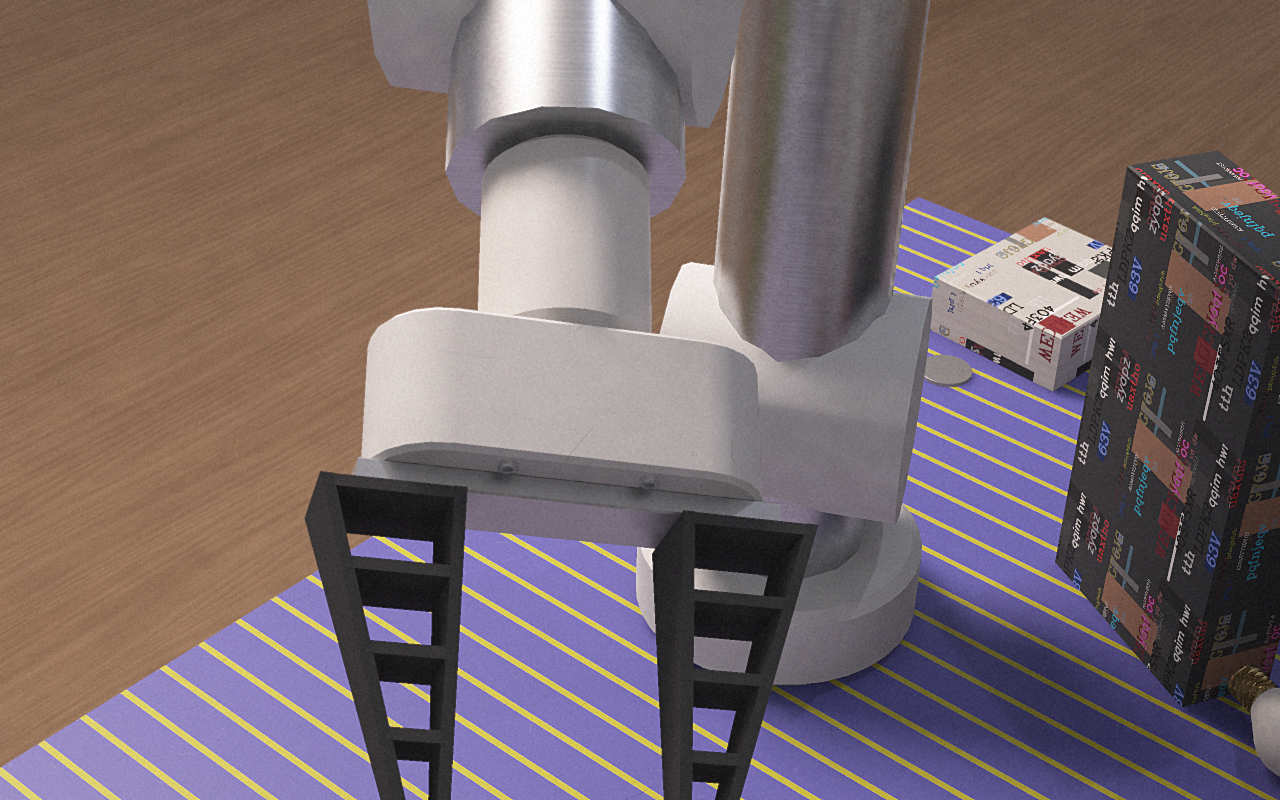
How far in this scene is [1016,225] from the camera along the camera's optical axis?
2516 mm

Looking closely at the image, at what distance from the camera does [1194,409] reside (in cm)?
70.1

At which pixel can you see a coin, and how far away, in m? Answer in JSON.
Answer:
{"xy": [947, 371], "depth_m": 0.920}

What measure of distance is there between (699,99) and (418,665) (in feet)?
0.589

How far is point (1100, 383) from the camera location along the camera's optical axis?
29.70 inches

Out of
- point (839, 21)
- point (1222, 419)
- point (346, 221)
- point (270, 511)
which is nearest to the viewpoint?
point (839, 21)

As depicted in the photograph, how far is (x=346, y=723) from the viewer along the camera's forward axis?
724 millimetres

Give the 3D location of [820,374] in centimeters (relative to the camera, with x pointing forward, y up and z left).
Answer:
(69.3, 0.9, -6.1)

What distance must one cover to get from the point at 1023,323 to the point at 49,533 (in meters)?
1.292

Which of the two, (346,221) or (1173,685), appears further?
(346,221)

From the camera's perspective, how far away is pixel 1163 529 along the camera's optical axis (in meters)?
0.733

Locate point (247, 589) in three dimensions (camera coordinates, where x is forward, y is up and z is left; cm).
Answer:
(190.0, -17.5, 36.3)

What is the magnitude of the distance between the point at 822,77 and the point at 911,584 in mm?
202

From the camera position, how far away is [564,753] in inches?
28.15

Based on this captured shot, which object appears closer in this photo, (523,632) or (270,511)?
(523,632)

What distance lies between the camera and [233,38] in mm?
2897

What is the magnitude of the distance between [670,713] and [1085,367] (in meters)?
0.496

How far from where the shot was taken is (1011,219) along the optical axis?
8.293ft
